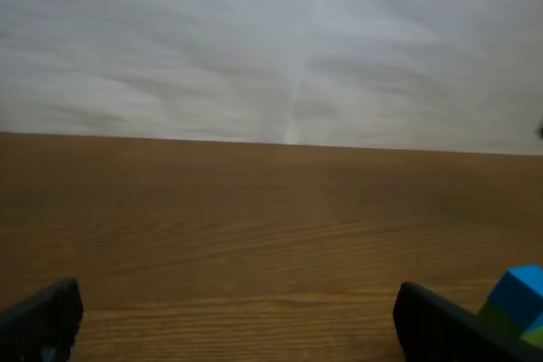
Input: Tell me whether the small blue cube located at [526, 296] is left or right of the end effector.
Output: Right
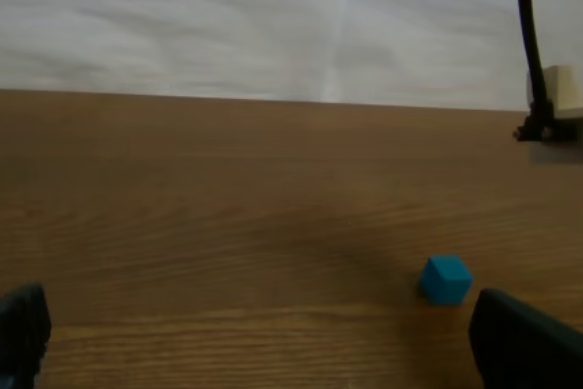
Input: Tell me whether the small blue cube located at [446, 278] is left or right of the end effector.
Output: Right
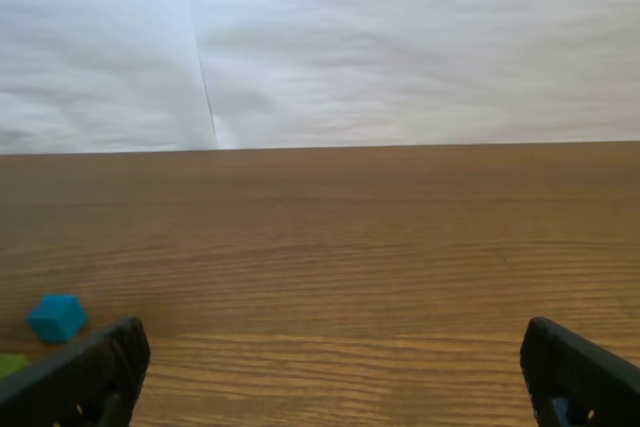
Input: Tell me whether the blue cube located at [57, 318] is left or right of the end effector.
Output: Left
